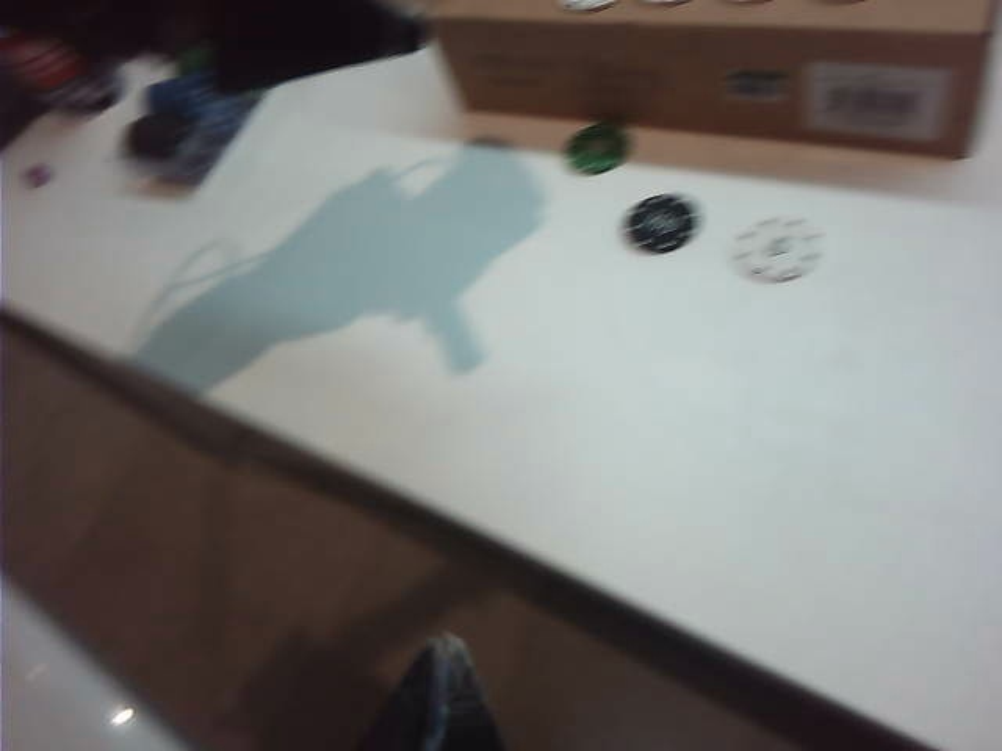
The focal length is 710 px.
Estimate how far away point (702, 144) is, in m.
0.39
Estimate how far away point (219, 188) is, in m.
0.51
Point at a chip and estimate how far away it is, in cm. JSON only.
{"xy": [597, 147], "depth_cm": 41.4}
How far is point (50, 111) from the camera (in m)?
0.65
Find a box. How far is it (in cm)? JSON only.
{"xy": [703, 69], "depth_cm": 36.1}
